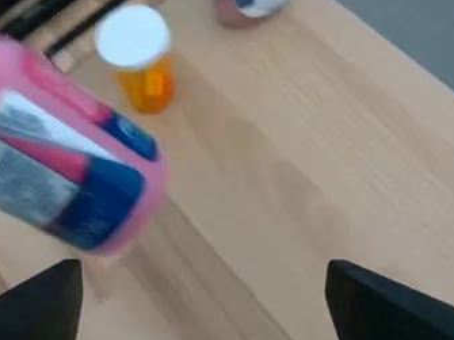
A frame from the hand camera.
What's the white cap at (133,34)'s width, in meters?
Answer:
0.046 meters.
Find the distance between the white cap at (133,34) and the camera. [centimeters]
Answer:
27.2 centimeters.
